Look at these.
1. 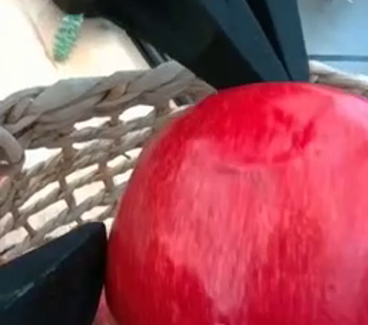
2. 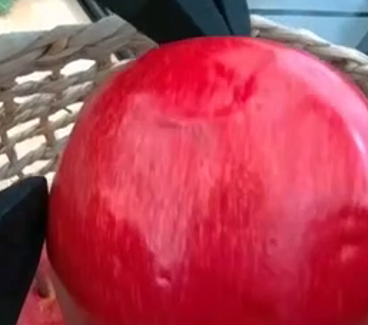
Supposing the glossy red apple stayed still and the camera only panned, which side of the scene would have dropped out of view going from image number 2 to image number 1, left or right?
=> Right
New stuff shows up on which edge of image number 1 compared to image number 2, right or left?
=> Left
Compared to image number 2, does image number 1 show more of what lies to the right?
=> No
